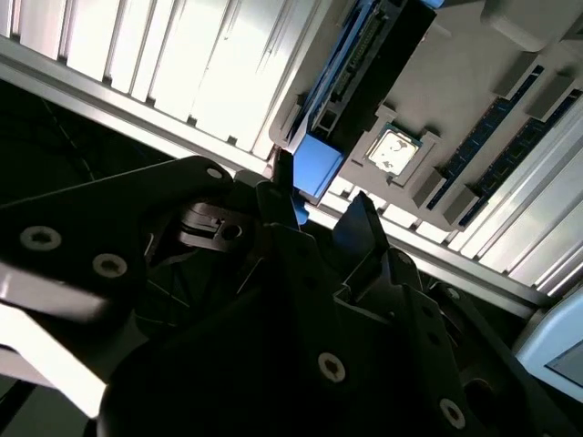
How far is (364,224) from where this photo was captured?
0.464 feet

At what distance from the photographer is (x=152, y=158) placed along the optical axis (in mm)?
1228

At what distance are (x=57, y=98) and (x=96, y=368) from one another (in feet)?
1.122

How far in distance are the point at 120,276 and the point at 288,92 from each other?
27.2cm

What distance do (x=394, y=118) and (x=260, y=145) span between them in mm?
122

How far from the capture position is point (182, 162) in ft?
0.348

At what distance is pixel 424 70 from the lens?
29.1cm

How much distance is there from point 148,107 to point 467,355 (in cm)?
31.6

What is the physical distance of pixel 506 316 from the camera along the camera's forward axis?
1.370ft

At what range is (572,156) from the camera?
32.4cm

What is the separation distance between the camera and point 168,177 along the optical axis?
9.7 cm

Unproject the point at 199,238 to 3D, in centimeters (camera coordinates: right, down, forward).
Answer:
(-2.7, 0.6, 10.6)

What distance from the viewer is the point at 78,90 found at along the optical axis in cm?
32.2

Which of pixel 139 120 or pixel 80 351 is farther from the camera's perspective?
pixel 139 120

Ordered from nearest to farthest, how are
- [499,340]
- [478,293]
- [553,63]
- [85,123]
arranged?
[499,340]
[553,63]
[478,293]
[85,123]

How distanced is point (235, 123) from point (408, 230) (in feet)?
0.664

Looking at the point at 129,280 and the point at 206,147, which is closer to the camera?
the point at 129,280

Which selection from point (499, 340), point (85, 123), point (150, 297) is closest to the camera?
point (499, 340)

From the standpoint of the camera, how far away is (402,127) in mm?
313

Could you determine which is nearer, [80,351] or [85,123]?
[80,351]

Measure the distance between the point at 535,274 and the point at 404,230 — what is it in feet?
0.508

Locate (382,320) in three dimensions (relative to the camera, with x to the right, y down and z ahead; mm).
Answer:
(24, 27, 92)

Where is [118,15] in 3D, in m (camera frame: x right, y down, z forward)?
(-0.140, -0.164, 0.290)
